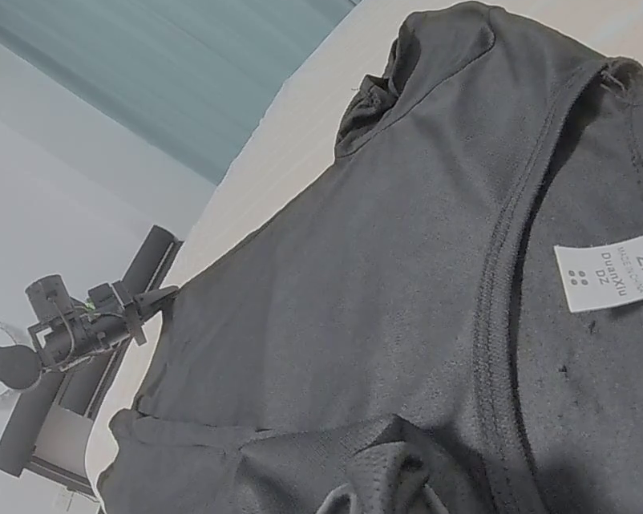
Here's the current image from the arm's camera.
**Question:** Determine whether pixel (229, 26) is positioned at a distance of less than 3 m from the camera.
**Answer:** Yes.

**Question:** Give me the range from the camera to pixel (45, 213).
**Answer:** 2.16 m.

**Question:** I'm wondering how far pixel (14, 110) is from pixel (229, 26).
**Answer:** 1.40 m.

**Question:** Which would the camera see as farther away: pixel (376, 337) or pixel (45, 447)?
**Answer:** Pixel (45, 447).

